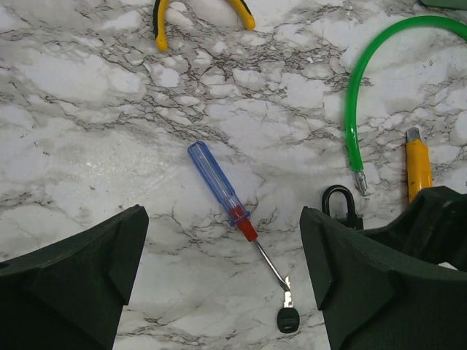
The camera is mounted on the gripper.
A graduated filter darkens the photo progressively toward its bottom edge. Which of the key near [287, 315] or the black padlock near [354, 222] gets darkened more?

the key

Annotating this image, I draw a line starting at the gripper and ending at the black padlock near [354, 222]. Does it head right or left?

right

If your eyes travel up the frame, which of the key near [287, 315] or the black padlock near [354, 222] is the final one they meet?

the black padlock

